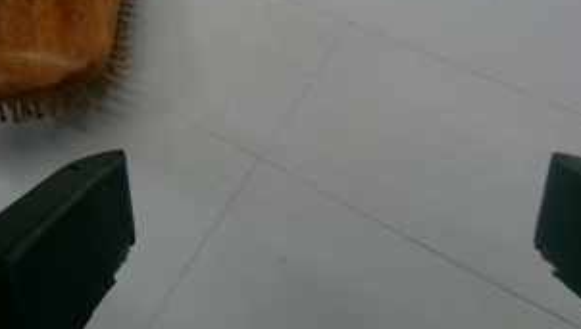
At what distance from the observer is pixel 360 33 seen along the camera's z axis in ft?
0.73

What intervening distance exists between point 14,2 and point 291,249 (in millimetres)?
164

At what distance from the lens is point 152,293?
7.08 inches

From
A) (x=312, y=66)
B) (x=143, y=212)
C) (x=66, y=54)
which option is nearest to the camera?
(x=66, y=54)

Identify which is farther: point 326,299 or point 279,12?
point 279,12

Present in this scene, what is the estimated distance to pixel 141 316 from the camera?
17.7 centimetres

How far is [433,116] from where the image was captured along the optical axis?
201 millimetres

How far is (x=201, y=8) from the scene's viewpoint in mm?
239

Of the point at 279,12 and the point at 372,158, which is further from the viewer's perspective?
the point at 279,12

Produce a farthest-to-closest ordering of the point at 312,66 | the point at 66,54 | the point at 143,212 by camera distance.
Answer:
the point at 312,66 > the point at 143,212 > the point at 66,54

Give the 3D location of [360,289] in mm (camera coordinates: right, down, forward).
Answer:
(29, 51, 174)

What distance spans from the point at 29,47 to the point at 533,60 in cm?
23.4

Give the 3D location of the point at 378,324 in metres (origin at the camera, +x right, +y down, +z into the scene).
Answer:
(0.035, 0.063, 0.169)

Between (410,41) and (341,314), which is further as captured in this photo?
(410,41)

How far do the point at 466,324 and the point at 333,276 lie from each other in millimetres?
55

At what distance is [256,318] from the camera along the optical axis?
6.81 inches

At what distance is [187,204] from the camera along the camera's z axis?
0.19 m

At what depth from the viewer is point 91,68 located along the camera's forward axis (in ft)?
0.56

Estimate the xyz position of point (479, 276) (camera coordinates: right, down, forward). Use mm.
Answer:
(78, 46, 173)

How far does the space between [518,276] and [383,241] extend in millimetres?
55

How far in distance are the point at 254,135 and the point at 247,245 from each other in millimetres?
53

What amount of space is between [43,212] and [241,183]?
12.8 cm

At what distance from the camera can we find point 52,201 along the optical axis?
7.3 cm
